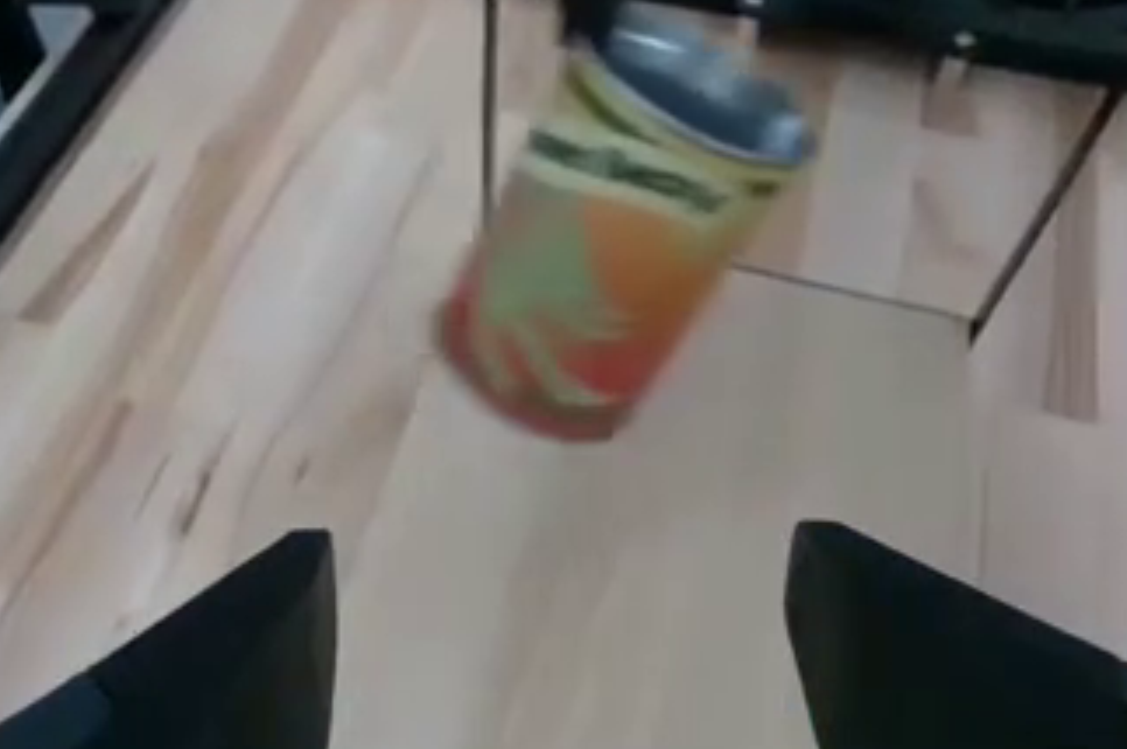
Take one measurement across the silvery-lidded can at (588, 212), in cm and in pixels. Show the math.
True span ≈ 6.1 cm
Edges: (516, 163), (709, 296)
Span in the image = √((709 − 516)² + (296 − 163)²) = 234 px
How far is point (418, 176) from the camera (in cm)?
55.2
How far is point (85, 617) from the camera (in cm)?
42.5
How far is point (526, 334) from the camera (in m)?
0.311
